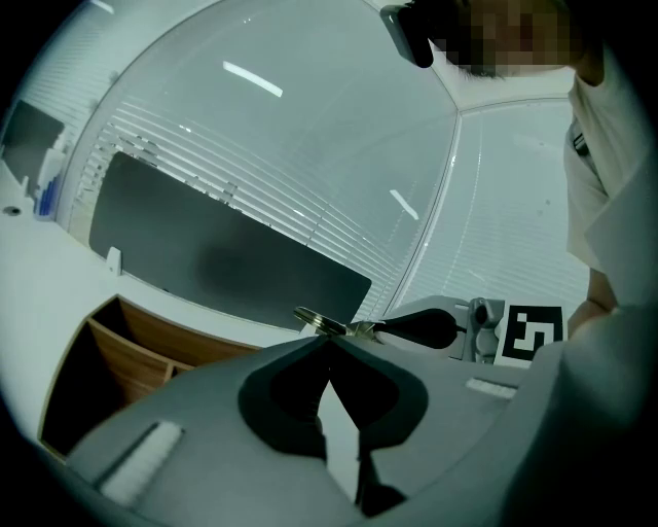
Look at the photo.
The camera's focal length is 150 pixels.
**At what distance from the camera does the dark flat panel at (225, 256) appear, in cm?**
Depth: 30.3 centimeters.

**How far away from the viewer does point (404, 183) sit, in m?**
Estimated at 0.545 meters.

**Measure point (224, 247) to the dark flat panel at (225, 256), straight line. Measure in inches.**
Looks like 0.8 inches.

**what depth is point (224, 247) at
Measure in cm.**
About 29.8 centimeters from the camera.

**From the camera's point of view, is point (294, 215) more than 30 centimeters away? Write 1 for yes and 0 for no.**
1

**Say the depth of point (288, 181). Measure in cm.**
Looks like 36.8 centimeters.

